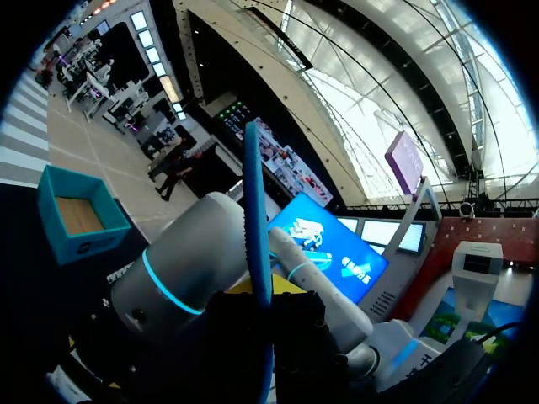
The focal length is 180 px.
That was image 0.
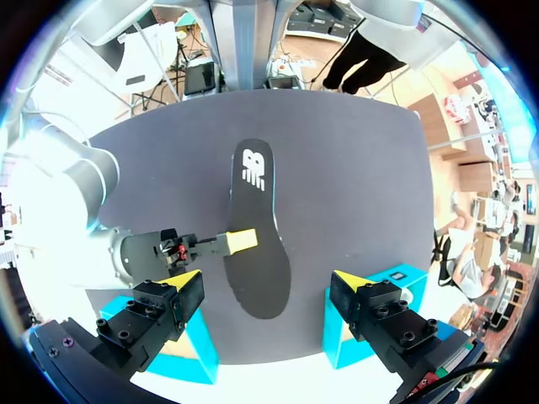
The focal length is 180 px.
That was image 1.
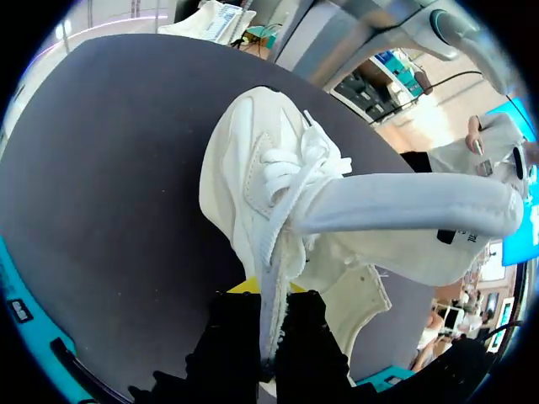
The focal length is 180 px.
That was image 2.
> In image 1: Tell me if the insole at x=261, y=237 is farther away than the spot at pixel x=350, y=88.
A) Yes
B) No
B)
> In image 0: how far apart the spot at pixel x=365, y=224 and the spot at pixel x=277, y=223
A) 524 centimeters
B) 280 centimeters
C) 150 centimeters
B)
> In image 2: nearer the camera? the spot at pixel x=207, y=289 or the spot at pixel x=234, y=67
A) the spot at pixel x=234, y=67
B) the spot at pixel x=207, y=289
B)
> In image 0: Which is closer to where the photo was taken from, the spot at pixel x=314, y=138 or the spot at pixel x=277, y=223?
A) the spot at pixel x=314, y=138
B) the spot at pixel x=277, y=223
B)
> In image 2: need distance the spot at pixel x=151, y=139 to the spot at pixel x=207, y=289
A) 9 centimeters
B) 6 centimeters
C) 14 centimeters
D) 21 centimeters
D)
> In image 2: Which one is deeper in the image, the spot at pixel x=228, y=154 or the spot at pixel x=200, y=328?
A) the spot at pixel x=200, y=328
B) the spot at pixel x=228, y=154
A)
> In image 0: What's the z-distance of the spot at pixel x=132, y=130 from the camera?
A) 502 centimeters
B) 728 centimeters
A)
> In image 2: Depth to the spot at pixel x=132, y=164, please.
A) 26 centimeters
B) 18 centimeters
B)
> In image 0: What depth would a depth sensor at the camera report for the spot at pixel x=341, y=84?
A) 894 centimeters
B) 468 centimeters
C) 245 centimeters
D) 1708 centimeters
B)
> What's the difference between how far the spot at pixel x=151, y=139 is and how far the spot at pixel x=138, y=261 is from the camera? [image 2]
3 centimeters
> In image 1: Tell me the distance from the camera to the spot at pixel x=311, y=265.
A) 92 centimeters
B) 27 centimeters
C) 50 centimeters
C)
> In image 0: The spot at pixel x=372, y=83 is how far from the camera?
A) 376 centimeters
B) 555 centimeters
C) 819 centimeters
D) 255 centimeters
A)
